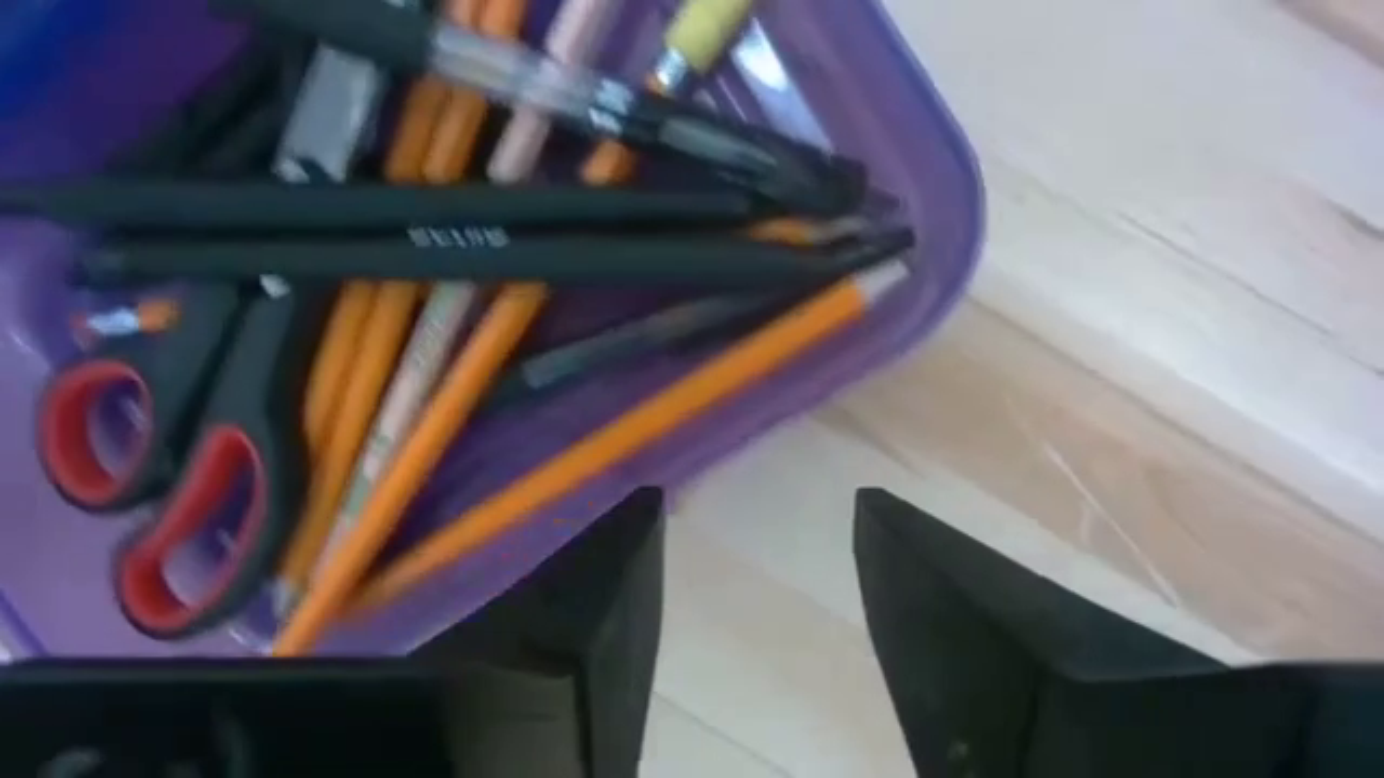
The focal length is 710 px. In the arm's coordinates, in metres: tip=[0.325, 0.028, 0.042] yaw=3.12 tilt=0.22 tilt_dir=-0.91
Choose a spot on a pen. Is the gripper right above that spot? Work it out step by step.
Pen: at (844, 303)
Where the gripper would land: (772, 429)
Gap right in the picture ≈ 0.014 m
Gap up in the picture ≈ 0.030 m
Picture right, in the arm's axes = (cos(yaw), sin(yaw)) = (cos(3.12), sin(3.12)) = (-1.000, 0.022)
Picture up, in the arm's axes = (-sin(yaw), cos(yaw)) = (-0.022, -1.000)
Move = gap right * picture right + gap up * picture up = 0.014 * (-1.000, 0.022) + 0.030 * (-0.022, -1.000) = (-0.015, -0.030) m
Target = tip + move = (0.325, 0.028) + (-0.015, -0.030) = (0.310, -0.002) m
Distance to move = sqrt((-0.015)^2 + (-0.030)^2) = 0.034 m
Lined up (within 0.02 m)? 0.034 >= 0.02, so no
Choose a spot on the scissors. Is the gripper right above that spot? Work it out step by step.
Scissors: at (213, 374)
Where the gripper would land: (772, 429)
Gap right in the picture ≈ -0.112 m
Gap up in the picture ≈ 0.017 m
Picture right, in the arm's axes = (cos(yaw), sin(yaw)) = (cos(3.12), sin(3.12)) = (-1.000, 0.022)
Picture up, in the arm's axes = (-sin(yaw), cos(yaw)) = (-0.022, -1.000)
Move = gap right * picture right + gap up * picture up = -0.112 * (-1.000, 0.022) + 0.017 * (-0.022, -1.000) = (0.112, -0.019) m
Target = tip + move = (0.325, 0.028) + (0.112, -0.019) = (0.437, 0.009) m
Distance to move = sqrt(0.112^2 + (-0.019)^2) = 0.114 m
Lined up (within 0.02 m)? 0.114 >= 0.02, so no
